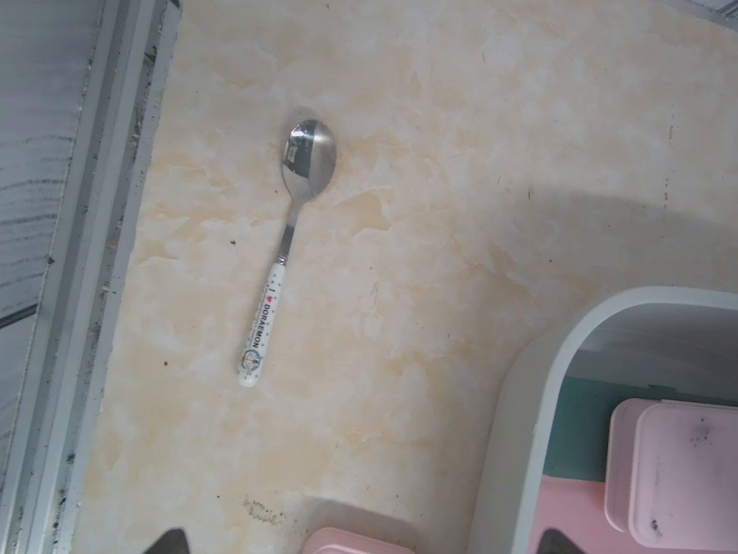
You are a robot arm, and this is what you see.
| gripper translation to the spoon at (292, 236) | 1.6 inches to the left; 0.3 inches up; 8.4 inches forward |
